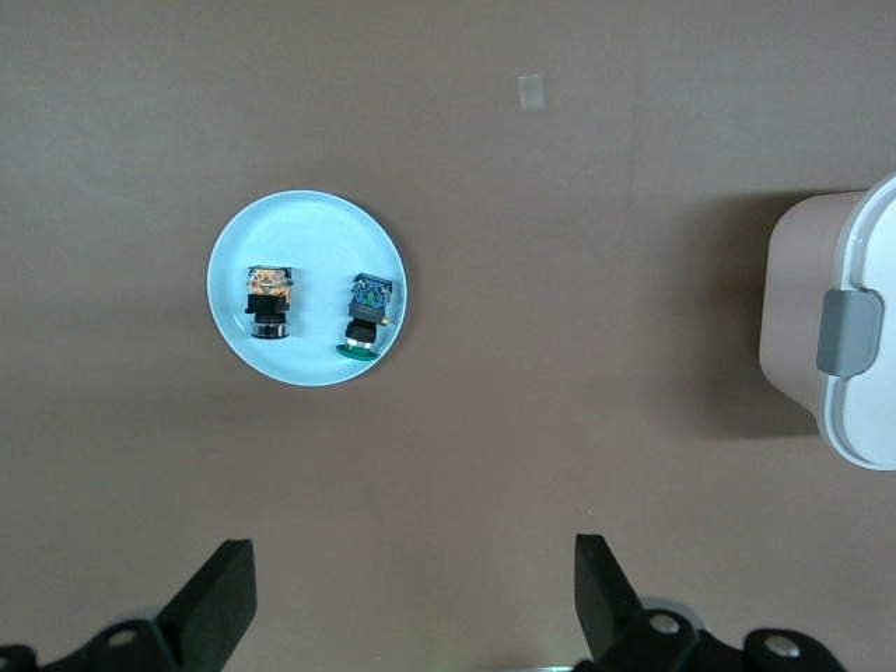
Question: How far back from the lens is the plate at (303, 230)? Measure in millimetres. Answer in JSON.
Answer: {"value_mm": 508}

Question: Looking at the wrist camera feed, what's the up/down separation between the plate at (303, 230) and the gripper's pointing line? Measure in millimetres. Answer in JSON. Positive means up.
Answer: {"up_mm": 136}

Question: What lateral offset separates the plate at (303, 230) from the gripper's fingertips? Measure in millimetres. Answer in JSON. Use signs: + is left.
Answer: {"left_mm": 130}

